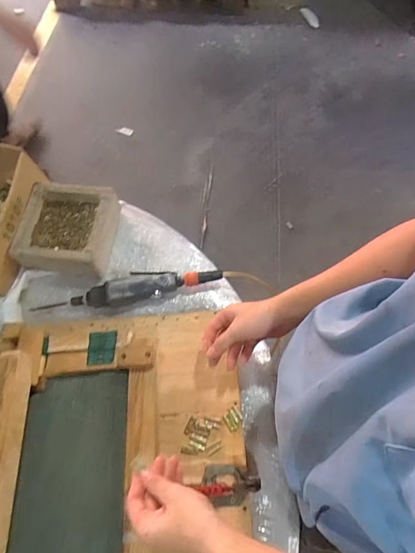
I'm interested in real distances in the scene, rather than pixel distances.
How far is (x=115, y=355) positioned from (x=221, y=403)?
19.7 cm

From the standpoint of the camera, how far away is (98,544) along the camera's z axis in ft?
1.776

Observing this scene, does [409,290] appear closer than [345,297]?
Yes

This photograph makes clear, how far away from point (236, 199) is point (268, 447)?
1276mm

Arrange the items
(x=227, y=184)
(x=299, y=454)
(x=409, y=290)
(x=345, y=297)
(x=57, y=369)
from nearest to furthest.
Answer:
(x=409, y=290) → (x=299, y=454) → (x=345, y=297) → (x=57, y=369) → (x=227, y=184)

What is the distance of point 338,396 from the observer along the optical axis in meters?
0.329

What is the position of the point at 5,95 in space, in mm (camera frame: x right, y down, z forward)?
(-933, -840, 1713)

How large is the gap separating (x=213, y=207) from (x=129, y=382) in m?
1.179

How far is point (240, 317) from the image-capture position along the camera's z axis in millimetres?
556

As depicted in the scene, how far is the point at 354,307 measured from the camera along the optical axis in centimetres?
45.6

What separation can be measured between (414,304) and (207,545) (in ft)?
1.073

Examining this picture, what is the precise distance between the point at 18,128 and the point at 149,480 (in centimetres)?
192.2

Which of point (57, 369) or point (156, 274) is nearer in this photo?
point (57, 369)

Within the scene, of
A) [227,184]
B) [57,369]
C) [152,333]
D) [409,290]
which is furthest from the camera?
[227,184]

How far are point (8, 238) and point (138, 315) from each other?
0.928 ft

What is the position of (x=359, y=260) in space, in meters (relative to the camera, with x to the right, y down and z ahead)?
(0.204, -0.022, 0.486)

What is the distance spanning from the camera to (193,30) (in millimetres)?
2244

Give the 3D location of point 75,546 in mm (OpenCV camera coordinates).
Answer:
(-184, 379, 536)

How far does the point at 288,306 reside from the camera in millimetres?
530

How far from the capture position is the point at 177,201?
73.18 inches

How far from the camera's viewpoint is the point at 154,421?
0.585m

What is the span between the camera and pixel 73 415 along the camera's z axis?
23.82 inches

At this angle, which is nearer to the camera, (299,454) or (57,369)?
(299,454)
